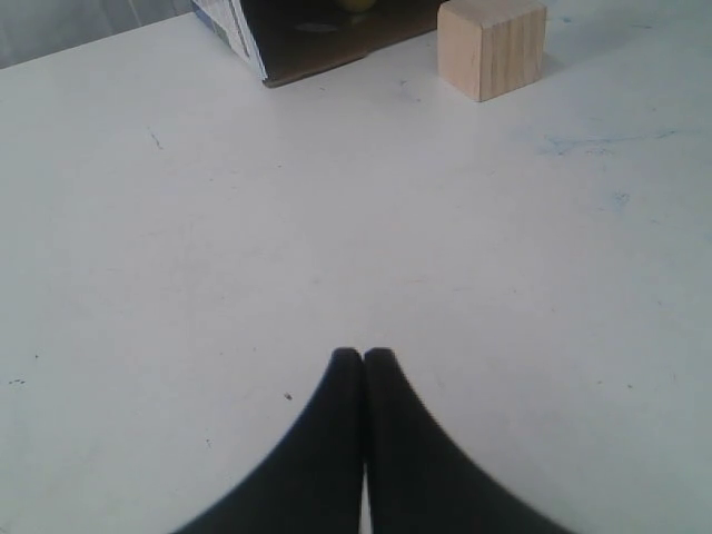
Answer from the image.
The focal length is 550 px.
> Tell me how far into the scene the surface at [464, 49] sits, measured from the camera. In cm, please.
It's 44 centimetres away.
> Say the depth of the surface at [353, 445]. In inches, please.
Somewhere near 3 inches.
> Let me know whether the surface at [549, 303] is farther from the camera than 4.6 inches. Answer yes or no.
Yes
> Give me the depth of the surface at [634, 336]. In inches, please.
Estimated at 11 inches.
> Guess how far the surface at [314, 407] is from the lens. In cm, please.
9 centimetres.
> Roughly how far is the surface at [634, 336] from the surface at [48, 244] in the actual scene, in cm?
About 36 centimetres, straight-line.
